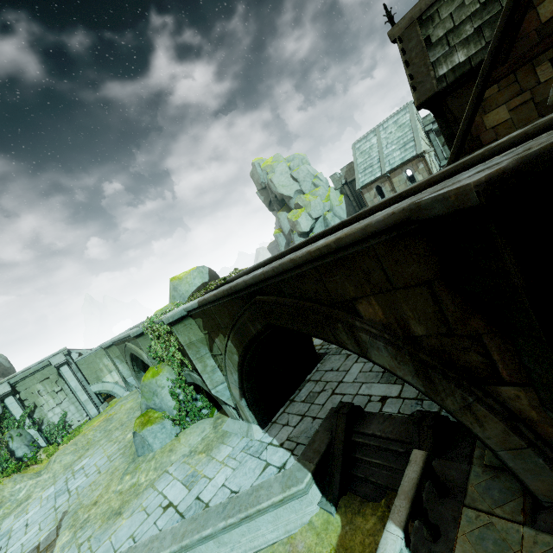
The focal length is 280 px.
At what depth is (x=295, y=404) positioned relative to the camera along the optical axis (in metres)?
9.97

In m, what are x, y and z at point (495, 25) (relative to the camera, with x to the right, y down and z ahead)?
(6.42, -7.36, 8.11)

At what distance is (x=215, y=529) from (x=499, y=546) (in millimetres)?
5946

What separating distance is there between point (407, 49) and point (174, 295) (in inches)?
638

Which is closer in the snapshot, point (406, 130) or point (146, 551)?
point (146, 551)

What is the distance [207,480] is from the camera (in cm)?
859

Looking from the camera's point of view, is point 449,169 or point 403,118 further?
point 403,118

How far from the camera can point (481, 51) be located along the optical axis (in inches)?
329

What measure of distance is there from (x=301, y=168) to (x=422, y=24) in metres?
35.0

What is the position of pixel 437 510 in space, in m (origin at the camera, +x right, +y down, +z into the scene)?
(2.79, 4.04, 4.79)

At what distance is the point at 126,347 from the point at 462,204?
63.1 ft

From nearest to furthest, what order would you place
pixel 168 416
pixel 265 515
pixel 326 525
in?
1. pixel 326 525
2. pixel 265 515
3. pixel 168 416

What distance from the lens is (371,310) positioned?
15.2 ft

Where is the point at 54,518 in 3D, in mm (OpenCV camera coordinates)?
(-9021, 9827, 11211)

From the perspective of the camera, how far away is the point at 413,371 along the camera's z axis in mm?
4457

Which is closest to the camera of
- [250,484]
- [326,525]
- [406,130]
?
[326,525]

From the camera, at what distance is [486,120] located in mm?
8492

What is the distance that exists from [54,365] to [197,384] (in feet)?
55.9

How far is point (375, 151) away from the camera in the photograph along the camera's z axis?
35.6 meters

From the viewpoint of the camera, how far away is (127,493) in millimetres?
10188

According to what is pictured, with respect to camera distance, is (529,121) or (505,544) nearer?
(505,544)

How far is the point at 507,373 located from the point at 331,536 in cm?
549

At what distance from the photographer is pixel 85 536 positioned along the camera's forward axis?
9.15m
